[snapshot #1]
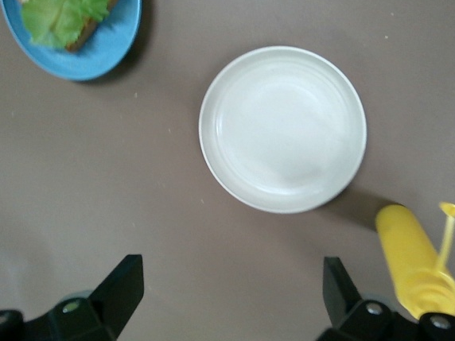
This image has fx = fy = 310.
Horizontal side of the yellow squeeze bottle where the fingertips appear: left
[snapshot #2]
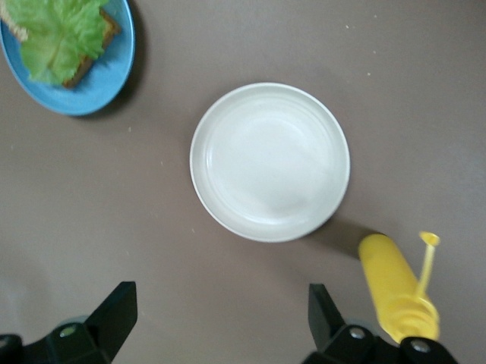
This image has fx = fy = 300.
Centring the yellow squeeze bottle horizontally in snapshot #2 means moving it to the left.
